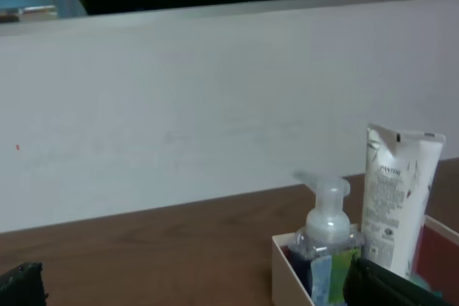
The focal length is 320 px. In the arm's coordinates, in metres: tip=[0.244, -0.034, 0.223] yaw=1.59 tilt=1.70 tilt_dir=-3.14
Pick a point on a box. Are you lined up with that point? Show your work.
Box: pixel (454, 264)
Where the gripper would land if lowered vertically: below the picture
Offset right in the picture ≈ 0.277 m
Offset up in the picture ≈ 0.204 m
Picture right, in the arm's axes = (cos(yaw), sin(yaw)) = (cos(1.59), sin(1.59)) = (-0.019, 1.000)
Picture up, in the arm's axes = (-sin(yaw), cos(yaw)) = (-1.000, -0.019)
Move = offset right * picture right + offset up * picture up = 0.277 * (-0.019, 1.000) + 0.204 * (-1.000, -0.019) = (-0.209, 0.273) m
Goal = tip + move = (0.244, -0.034) + (-0.209, 0.273) = (0.035, 0.239) m
Length of the move = sqrt((-0.209)^2 + 0.273^2) = 0.344 m
Lined up (within 0.02 m)? 0.344 >= 0.02, so no
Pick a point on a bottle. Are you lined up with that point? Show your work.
Bottle: pixel (329, 240)
Where the gripper would land if lowered vertically: below the picture
Offset right in the picture ≈ 0.134 m
Offset up in the picture ≈ 0.192 m
Picture right, in the arm's axes = (cos(yaw), sin(yaw)) = (cos(1.59), sin(1.59)) = (-0.019, 1.000)
Picture up, in the arm's axes = (-sin(yaw), cos(yaw)) = (-1.000, -0.019)
Move = offset right * picture right + offset up * picture up = 0.134 * (-0.019, 1.000) + 0.192 * (-1.000, -0.019) = (-0.195, 0.130) m
Goal = tip + move = (0.244, -0.034) + (-0.195, 0.130) = (0.049, 0.096) m
Length of the move = sqrt((-0.195)^2 + 0.130^2) = 0.234 m
Lined up (within 0.02 m)? 0.234 >= 0.02, so no
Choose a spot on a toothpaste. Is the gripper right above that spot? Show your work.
Toothpaste: pixel (403, 151)
Where the gripper would land if lowered vertically: below the picture
Offset right in the picture ≈ 0.203 m
Offset up in the picture ≈ 0.204 m
Picture right, in the arm's axes = (cos(yaw), sin(yaw)) = (cos(1.59), sin(1.59)) = (-0.019, 1.000)
Picture up, in the arm's axes = (-sin(yaw), cos(yaw)) = (-1.000, -0.019)
Move = offset right * picture right + offset up * picture up = 0.203 * (-0.019, 1.000) + 0.204 * (-1.000, -0.019) = (-0.208, 0.199) m
Goal = tip + move = (0.244, -0.034) + (-0.208, 0.199) = (0.036, 0.165) m
Length of the move = sqrt((-0.208)^2 + 0.199^2) = 0.288 m
Lined up (within 0.02 m)? 0.288 >= 0.02, so no
